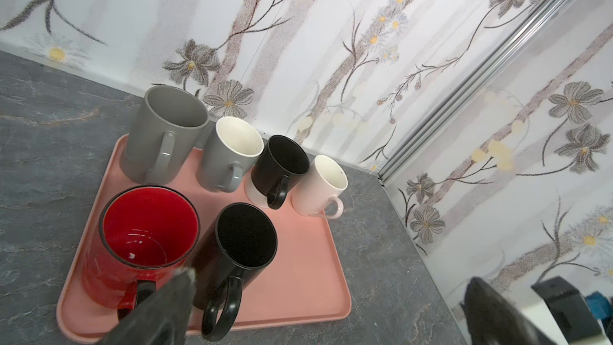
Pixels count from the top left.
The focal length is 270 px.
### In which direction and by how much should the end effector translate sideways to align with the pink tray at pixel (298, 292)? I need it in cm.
Centering the tool tip on the pink tray at pixel (298, 292) calls for a sideways translation of 4.2 cm to the left.

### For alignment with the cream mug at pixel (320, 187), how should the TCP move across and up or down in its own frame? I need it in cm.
To center the cream mug at pixel (320, 187) on the tool axis, the gripper moves 0.9 cm to the left and 22.0 cm down.

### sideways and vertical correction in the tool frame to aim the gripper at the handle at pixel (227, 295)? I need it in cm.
In the end effector's frame, pointing the fingers straight at the handle at pixel (227, 295) calls for a shift of 10.1 cm to the left and 17.7 cm down.

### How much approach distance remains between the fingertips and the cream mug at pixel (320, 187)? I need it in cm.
Measured along the approach axis, the fingertips are short of the cream mug at pixel (320, 187) by 34.4 cm.

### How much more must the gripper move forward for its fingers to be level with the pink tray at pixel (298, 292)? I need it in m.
The forward offset of the pink tray at pixel (298, 292) from the gripper's fingertips along the approach axis is 0.214 m.

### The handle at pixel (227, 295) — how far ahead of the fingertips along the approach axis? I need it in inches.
The forward distance from the fingertips along the gripper's pointing direction to the handle at pixel (227, 295) is 4.7 in.

